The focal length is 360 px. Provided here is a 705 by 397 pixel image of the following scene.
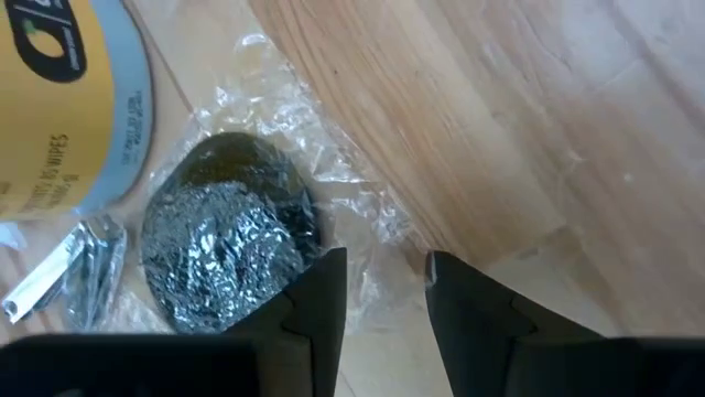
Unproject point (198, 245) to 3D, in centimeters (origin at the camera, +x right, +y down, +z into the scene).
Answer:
(-5.9, 1.7, 13.6)

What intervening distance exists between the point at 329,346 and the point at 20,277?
0.242 meters

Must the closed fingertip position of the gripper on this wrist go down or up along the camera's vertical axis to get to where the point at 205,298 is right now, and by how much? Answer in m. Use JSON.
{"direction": "down", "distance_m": 0.019}

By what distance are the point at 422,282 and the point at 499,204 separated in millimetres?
33

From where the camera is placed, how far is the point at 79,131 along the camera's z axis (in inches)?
4.86

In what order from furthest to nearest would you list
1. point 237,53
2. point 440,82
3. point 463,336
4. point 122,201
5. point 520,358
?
point 122,201
point 237,53
point 440,82
point 463,336
point 520,358

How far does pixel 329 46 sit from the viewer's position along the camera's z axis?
113 mm

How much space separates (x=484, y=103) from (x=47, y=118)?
13.5 centimetres

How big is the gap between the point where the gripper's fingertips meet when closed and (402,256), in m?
0.006

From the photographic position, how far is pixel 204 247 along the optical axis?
0.444 ft

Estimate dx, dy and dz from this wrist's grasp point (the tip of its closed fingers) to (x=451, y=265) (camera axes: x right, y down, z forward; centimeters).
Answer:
(1.4, -0.2, -1.8)

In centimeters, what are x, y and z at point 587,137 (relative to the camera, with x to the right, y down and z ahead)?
(5.8, -1.6, 8.8)

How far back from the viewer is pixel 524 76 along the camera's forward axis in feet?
0.301

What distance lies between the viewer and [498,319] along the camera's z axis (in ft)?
0.211

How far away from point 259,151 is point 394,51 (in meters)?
0.057

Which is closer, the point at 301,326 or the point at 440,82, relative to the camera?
the point at 301,326

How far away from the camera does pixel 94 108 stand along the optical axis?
12.5 centimetres

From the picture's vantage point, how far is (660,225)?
0.276 ft

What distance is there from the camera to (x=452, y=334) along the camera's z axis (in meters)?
0.084

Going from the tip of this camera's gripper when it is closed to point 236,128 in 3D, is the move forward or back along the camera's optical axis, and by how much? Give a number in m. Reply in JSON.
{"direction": "forward", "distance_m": 0.024}

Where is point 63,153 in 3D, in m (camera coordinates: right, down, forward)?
(-0.100, -0.016, 0.122)

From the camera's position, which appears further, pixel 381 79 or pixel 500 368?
pixel 381 79

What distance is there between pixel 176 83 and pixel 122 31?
0.027m

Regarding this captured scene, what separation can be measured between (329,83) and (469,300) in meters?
0.078

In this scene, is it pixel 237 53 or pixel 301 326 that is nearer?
pixel 301 326

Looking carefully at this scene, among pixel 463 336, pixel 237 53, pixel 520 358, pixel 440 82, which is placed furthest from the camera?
pixel 237 53

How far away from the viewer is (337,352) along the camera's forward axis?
0.285 ft
